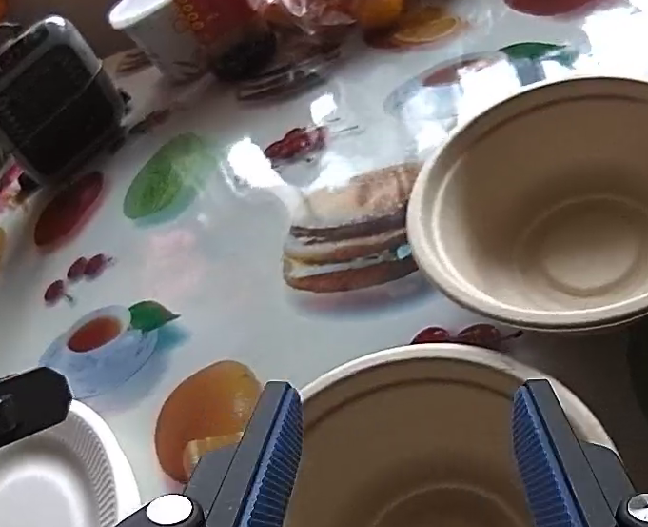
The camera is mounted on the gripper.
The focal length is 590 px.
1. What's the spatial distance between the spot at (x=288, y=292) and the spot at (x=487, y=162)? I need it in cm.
11.9 centimetres
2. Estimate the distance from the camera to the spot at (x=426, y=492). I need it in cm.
20.2 centimetres
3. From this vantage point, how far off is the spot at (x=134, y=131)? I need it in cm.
51.9 centimetres
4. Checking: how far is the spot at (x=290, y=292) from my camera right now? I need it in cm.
29.9 centimetres
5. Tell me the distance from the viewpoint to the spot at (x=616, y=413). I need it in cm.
18.8 centimetres
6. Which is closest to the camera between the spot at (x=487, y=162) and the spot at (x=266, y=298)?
The spot at (x=487, y=162)
